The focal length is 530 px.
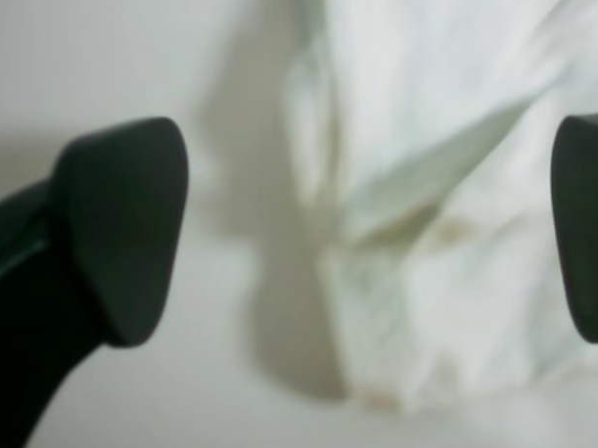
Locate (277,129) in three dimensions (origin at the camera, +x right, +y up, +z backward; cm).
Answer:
(-0.8, 3.8, -21.3)

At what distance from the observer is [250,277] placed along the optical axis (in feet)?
0.73

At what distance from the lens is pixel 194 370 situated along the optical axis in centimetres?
22.9

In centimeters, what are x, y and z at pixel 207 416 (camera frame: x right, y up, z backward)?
(-3.5, -7.8, -23.2)

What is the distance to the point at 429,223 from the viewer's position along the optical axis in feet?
0.71

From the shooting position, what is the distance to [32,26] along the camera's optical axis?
0.678 feet

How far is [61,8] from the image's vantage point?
0.21 meters

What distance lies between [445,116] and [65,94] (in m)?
0.14

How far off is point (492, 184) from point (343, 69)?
0.255 feet

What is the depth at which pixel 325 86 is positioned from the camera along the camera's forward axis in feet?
0.69

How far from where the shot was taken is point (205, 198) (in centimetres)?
21.6

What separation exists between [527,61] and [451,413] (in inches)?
6.07

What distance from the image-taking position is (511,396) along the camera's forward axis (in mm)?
228

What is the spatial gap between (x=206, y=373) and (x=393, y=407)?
80 mm

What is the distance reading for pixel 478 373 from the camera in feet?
0.74

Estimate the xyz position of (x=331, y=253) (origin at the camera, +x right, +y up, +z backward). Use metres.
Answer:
(0.014, -0.012, -0.221)

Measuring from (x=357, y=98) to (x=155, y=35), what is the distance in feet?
0.26
